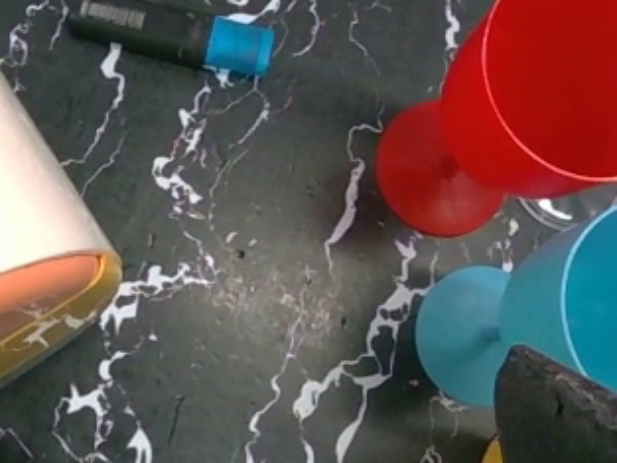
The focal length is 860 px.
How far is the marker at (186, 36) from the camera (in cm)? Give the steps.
Real size: about 10.6 cm
Endpoints: (69, 13), (271, 54)
Size in pixels = sqrt((271 - 69)^2 + (54 - 13)^2) = 206 px
Distance from the camera = focal length * real size / size in pixels = 860 * 10.6 / 206 = 44.3 cm
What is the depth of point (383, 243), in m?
0.45
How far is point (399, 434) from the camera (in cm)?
44.2
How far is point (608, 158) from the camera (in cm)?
33.2
